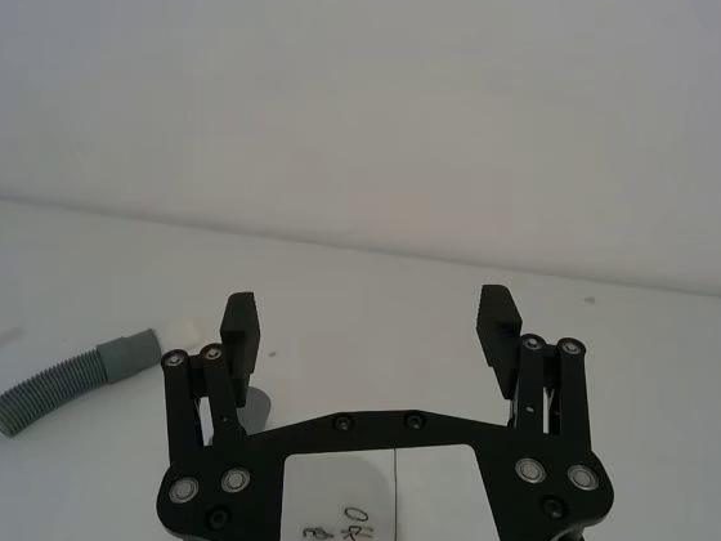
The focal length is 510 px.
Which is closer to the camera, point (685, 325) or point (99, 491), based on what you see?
point (99, 491)

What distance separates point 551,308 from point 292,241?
250mm

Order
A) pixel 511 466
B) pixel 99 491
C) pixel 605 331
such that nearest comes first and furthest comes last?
pixel 511 466 < pixel 99 491 < pixel 605 331

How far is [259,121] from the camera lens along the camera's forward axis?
0.47 metres

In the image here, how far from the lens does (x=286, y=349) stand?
0.38 metres

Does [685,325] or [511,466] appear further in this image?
[685,325]

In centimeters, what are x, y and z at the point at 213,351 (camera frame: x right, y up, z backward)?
(-4.4, -2.4, -15.1)

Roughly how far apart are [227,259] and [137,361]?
144 millimetres

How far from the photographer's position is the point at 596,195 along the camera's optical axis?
1.478 ft

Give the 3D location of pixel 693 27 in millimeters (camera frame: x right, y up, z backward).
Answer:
(243, 178, -366)

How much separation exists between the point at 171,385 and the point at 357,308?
286mm

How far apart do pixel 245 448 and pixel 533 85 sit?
0.39 meters

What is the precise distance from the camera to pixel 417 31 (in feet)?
1.32

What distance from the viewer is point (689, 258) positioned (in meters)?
0.47

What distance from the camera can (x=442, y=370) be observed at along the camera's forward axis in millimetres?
368

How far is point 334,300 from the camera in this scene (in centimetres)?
43.0

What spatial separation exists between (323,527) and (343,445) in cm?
1.9

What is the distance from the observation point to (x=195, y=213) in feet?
1.79

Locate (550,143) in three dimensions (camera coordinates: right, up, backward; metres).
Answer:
(0.163, 0.109, -0.432)

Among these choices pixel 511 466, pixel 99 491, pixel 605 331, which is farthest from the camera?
pixel 605 331

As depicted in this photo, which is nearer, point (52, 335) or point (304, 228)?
point (52, 335)

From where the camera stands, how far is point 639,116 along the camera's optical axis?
15.93 inches

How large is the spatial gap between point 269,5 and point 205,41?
7.0 centimetres
